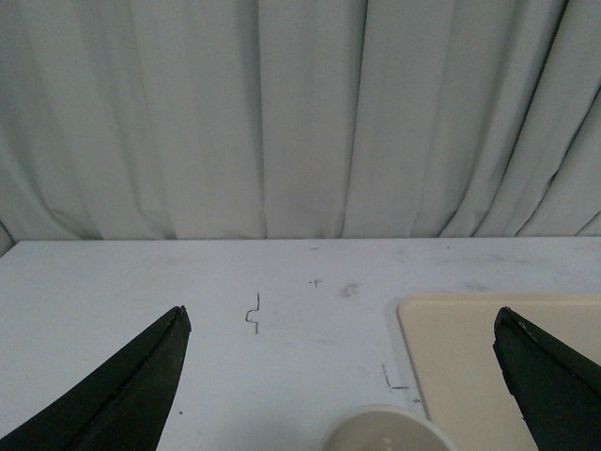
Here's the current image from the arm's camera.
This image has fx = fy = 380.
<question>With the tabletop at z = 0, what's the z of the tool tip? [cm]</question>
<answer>25.6 centimetres</answer>
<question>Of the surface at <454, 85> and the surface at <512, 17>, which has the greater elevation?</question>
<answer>the surface at <512, 17></answer>
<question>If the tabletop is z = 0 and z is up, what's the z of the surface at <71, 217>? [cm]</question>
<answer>5.2 centimetres</answer>
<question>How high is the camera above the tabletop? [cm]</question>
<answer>32.8 centimetres</answer>
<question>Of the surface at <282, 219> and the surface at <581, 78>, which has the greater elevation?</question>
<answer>the surface at <581, 78></answer>
